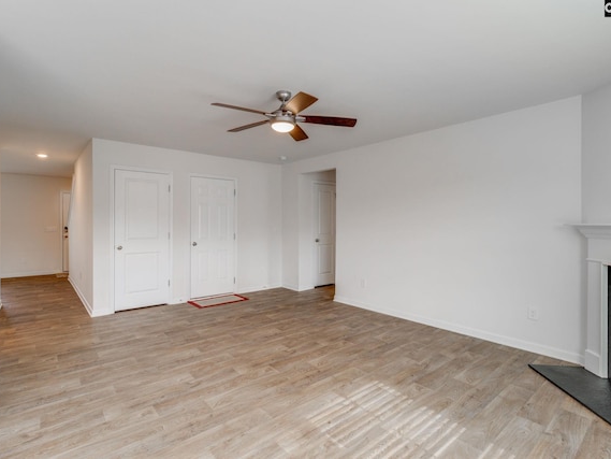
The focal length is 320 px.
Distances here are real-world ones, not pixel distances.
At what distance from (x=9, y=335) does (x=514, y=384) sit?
4976mm

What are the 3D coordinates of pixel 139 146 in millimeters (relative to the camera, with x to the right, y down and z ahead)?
(-2435, -1209, 4547)

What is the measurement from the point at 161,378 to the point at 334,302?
9.88 feet

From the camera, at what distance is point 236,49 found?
6.89ft

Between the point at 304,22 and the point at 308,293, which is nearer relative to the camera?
the point at 304,22

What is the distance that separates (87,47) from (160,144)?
2.60 m

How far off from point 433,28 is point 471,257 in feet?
8.29

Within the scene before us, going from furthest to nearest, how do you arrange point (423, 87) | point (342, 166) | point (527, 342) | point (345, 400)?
point (342, 166)
point (527, 342)
point (423, 87)
point (345, 400)

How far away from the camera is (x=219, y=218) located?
17.9 feet

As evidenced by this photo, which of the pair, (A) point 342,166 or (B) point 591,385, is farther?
(A) point 342,166

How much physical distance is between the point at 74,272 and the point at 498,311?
7069 millimetres

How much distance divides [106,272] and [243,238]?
7.30 feet

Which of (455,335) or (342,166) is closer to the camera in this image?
(455,335)

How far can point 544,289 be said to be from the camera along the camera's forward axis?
3139 mm

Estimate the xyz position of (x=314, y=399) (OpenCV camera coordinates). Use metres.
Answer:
(0.06, 1.21, 2.28)

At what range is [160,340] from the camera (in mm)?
3364

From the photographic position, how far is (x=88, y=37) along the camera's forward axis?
1.93 m

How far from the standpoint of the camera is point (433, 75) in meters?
2.52

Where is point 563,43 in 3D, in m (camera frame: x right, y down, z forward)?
(1.66, -1.20, 2.12)

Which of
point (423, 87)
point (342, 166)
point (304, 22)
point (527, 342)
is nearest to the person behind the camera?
point (304, 22)

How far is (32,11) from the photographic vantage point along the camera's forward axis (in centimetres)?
168

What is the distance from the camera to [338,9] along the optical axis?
173 centimetres

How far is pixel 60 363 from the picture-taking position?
8.94ft
